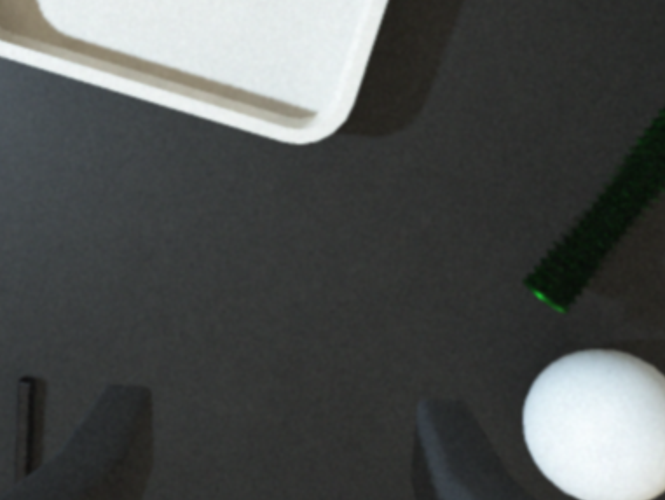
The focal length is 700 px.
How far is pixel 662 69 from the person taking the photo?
25.9 cm

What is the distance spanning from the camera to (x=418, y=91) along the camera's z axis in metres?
0.257

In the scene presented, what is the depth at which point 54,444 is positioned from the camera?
0.980ft

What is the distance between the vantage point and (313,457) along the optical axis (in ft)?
1.003

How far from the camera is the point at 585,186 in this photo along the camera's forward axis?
0.272 metres

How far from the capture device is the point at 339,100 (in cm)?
22.9

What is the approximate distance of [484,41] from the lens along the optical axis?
253 millimetres

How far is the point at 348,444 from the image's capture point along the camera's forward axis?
11.99 inches
